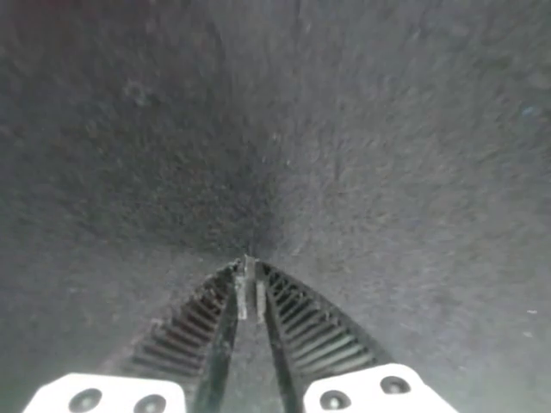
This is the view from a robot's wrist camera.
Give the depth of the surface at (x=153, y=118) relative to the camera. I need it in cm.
Roughly 12.4 centimetres
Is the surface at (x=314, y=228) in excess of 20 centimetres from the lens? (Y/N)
N
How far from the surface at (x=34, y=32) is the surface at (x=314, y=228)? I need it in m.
Roughly 0.106 metres
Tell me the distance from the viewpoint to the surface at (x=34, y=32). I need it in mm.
Roughly 119 millimetres
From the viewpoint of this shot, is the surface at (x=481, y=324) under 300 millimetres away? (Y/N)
Y
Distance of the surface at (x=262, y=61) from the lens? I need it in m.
Roughly 0.124 metres
